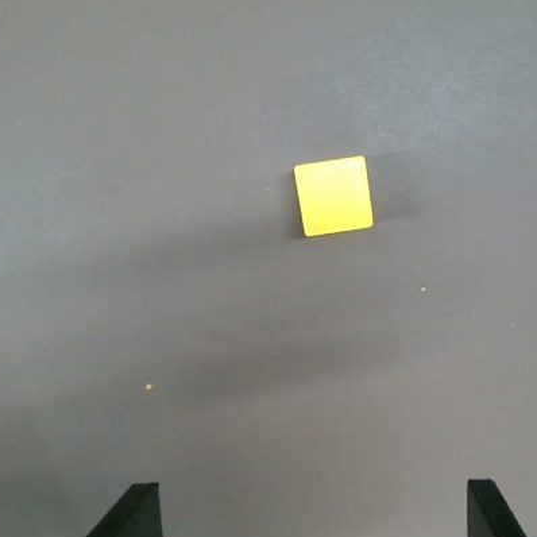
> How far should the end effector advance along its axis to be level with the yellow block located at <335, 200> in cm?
21.6cm
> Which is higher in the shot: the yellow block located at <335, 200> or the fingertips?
the yellow block located at <335, 200>
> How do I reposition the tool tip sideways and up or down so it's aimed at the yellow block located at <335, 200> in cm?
right 0.3cm; up 10.5cm
